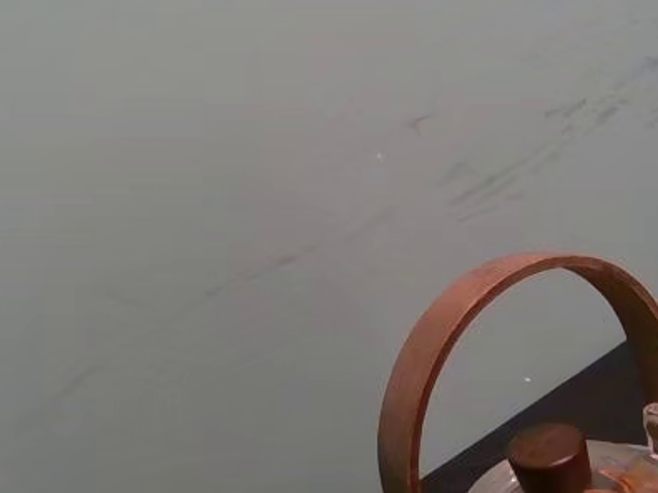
Question: point (20, 380) further than 55 centimeters from cam
a. Yes b. No
Answer: b

Question: point (218, 126) further from lens than point (486, 374)
a. No b. Yes
Answer: a

Question: How far does the camera sit from point (392, 27)?
a. 82.7 centimeters b. 326.5 centimeters c. 41.6 centimeters d. 164.3 centimeters
Answer: c

Question: Quick one: depth of point (170, 243)?
a. 58.3 centimeters b. 39.3 centimeters c. 86.6 centimeters d. 26.5 centimeters
Answer: b

Question: I want to know how far point (112, 196) is from the camera.
a. 67.6 centimeters b. 21.3 centimeters c. 38.0 centimeters d. 12.0 centimeters
Answer: c

Question: Roughly how far is point (50, 198) from point (112, 196) in the actual scene?
a. 5.8 centimeters b. 3.4 centimeters c. 2.0 centimeters d. 1.1 centimeters
Answer: b

Question: What's the depth to point (50, 198)?
a. 37.0 centimeters b. 56.6 centimeters c. 86.6 centimeters
Answer: a

